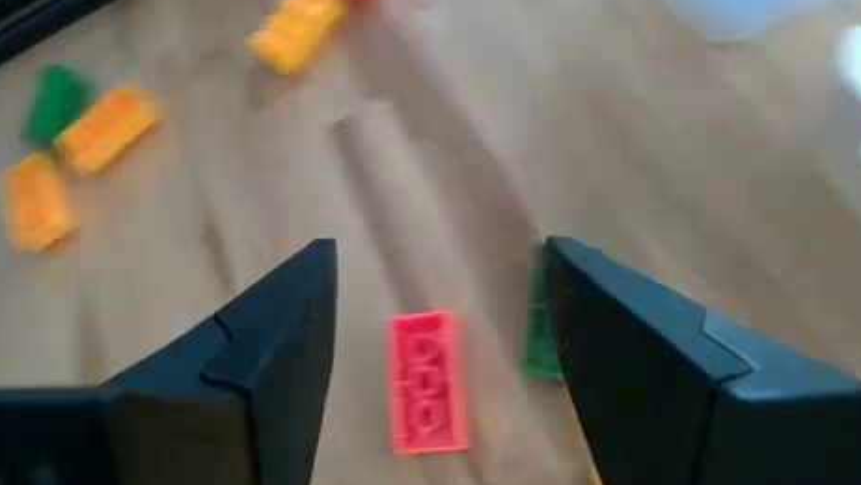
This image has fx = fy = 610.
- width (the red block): 3.7 centimetres.
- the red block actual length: 6.5 centimetres.
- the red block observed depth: 30.1 centimetres.
